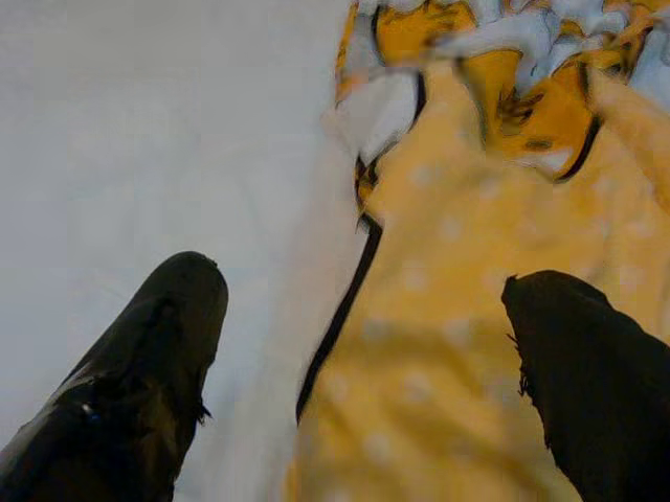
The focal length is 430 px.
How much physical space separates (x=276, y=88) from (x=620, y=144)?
9.97 inches

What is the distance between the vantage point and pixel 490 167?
19.6cm

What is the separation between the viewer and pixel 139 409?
0.061 meters

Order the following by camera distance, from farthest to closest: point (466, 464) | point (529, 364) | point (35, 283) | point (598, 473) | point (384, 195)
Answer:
point (35, 283) > point (384, 195) > point (466, 464) > point (529, 364) > point (598, 473)

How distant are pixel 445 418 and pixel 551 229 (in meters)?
0.091

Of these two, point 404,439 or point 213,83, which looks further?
point 213,83

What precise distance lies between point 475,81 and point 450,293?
0.125 metres

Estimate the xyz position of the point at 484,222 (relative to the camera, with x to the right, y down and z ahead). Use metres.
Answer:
(0.063, -0.010, 0.176)

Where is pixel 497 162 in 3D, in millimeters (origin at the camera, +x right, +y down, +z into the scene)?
(78, -40, 201)

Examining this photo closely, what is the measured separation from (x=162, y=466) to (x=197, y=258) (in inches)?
1.70

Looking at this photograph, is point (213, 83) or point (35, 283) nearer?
point (35, 283)

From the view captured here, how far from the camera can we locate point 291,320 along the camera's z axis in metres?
0.221

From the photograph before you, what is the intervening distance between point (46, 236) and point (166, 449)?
0.798 feet

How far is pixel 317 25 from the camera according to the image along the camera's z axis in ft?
1.415

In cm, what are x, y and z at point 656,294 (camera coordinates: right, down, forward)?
(12.6, 1.8, 16.5)

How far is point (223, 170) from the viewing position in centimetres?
29.2

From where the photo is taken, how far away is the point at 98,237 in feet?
0.842

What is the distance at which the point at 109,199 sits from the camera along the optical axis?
0.277 meters

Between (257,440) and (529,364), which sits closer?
(529,364)

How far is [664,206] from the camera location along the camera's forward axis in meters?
0.189

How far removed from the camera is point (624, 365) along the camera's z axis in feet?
0.216

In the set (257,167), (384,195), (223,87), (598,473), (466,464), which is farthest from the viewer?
(223,87)

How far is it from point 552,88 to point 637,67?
0.238ft
